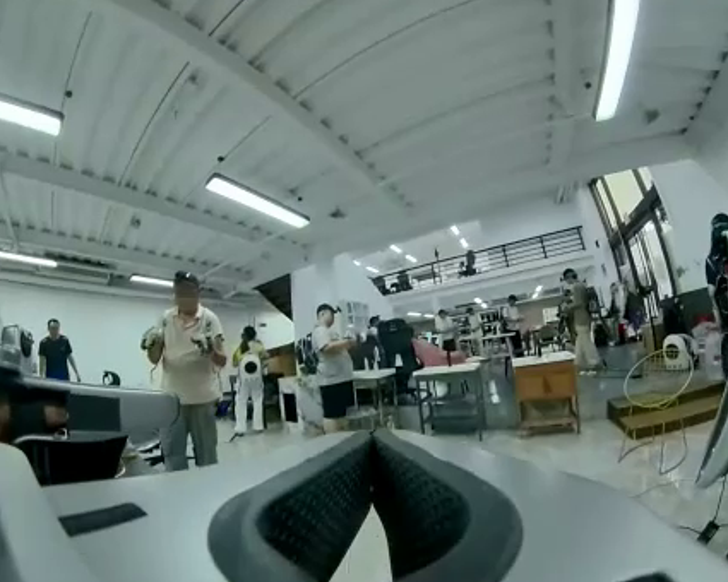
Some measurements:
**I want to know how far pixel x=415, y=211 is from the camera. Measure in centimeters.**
325.7 centimeters.

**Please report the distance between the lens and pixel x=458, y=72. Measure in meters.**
1.438 meters.

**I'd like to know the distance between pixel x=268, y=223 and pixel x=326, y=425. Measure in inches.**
101.5 inches.

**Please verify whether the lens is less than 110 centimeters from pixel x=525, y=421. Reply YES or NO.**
NO.

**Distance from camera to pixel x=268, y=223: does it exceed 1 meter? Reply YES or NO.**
YES.

